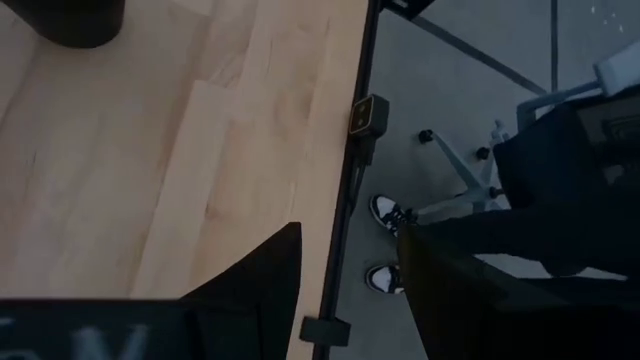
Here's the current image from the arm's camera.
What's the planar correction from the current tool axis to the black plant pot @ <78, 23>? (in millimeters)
left by 206 mm, up by 88 mm
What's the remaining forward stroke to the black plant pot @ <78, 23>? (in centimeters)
about 18.7 cm
